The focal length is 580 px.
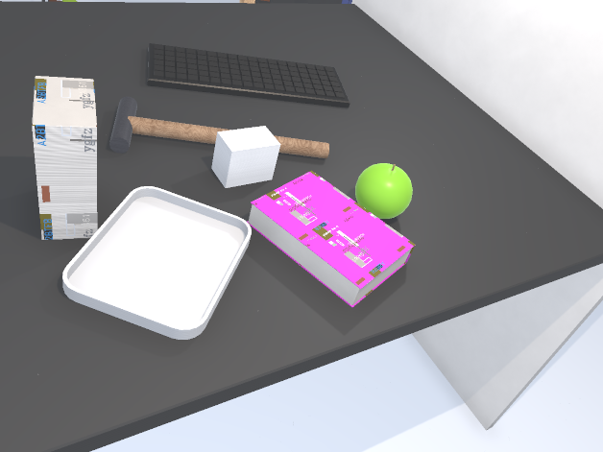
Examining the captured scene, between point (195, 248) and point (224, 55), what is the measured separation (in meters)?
0.497

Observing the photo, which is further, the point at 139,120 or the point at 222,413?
the point at 222,413

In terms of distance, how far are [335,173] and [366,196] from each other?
4.48 inches

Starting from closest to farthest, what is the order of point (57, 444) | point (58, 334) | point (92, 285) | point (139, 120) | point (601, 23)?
point (57, 444), point (58, 334), point (92, 285), point (139, 120), point (601, 23)

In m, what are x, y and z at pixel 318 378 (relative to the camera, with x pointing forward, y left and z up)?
(1.359, -0.039, -0.356)

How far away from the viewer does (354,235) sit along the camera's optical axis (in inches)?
29.71

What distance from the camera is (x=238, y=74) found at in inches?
40.81

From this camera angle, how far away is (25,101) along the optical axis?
0.864 m

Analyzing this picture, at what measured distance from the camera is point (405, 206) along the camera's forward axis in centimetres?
82.2

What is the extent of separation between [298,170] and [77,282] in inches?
14.95

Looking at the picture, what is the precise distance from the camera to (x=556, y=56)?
40.75 inches

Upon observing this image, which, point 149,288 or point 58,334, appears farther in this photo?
point 149,288

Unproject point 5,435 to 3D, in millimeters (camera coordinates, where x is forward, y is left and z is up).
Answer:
(506, 257, -182)

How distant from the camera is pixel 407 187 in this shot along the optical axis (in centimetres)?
81.1

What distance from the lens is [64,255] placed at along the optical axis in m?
0.667

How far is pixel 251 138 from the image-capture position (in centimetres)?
81.2

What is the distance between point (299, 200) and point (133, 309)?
0.871 ft
